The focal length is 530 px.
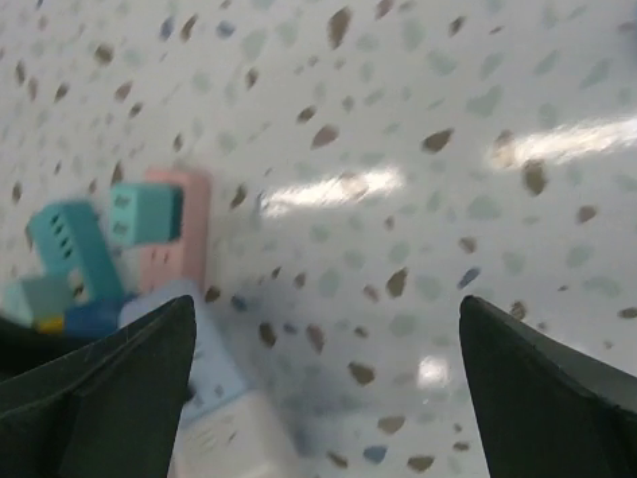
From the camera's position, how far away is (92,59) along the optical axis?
45.2 centimetres

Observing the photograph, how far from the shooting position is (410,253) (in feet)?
1.100

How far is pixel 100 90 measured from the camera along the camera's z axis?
451 mm

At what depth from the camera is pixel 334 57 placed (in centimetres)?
34.7

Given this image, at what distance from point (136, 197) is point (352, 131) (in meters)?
0.146

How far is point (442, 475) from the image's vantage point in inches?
13.33

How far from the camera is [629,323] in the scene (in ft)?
0.918

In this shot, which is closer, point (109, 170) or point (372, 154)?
point (372, 154)

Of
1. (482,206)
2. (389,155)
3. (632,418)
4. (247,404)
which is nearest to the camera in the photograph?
(632,418)

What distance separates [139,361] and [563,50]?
275mm

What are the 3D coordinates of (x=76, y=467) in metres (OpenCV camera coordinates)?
(-0.038, 0.036, 0.083)

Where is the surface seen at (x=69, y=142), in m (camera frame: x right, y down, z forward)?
(-0.222, -0.086, 0.476)

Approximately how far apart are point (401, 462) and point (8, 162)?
1.495 feet

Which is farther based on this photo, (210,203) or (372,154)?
(210,203)

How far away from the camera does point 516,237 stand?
304 millimetres

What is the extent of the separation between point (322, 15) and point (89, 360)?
1.001ft

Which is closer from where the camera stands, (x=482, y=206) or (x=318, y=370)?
(x=482, y=206)

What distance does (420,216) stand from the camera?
330 mm

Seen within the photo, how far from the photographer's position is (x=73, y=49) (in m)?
0.463

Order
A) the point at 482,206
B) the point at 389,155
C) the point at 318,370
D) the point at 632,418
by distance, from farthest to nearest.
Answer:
the point at 318,370, the point at 389,155, the point at 482,206, the point at 632,418

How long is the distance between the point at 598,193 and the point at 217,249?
264 millimetres

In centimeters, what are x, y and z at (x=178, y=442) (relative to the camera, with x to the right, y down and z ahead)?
(-7.4, 10.8, 28.0)

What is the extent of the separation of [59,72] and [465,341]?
0.462 metres
